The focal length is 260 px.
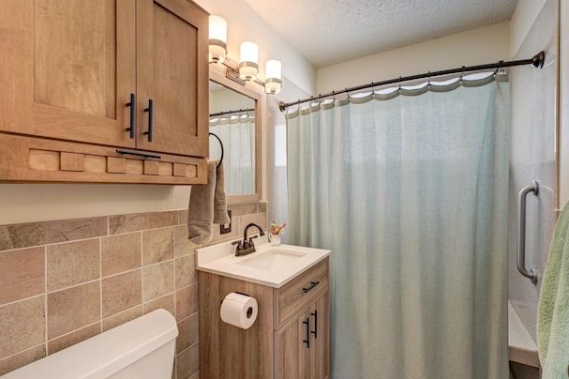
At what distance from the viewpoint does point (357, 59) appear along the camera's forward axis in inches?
92.4

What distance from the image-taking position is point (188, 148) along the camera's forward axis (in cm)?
97

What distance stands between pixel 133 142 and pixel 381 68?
7.15 feet

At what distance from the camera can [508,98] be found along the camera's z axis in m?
1.31

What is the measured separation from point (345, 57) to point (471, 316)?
7.13ft

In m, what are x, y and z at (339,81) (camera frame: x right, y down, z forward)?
(0.53, -1.04, 2.45)

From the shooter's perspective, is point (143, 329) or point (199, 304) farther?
point (199, 304)

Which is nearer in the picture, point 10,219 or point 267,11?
point 10,219

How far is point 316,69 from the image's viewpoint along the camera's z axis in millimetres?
2555

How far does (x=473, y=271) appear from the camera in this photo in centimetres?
141

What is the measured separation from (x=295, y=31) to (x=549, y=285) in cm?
204

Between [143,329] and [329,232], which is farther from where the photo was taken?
[329,232]

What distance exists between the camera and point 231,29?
157 cm

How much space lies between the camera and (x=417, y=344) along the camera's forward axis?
1.52 metres

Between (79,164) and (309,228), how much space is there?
4.91 ft

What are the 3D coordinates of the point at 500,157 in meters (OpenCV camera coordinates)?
(1.13, -0.17, 1.33)

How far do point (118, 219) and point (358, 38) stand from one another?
209 centimetres

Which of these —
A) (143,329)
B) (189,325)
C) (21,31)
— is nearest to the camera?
(21,31)

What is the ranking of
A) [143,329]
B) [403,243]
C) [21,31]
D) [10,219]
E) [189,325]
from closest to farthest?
[21,31]
[10,219]
[143,329]
[189,325]
[403,243]

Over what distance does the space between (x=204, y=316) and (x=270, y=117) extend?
4.47ft

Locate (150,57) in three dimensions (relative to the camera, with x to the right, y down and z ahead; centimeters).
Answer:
(-43, -43, 83)

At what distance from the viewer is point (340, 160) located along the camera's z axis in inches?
69.6

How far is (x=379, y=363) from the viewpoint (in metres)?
1.63
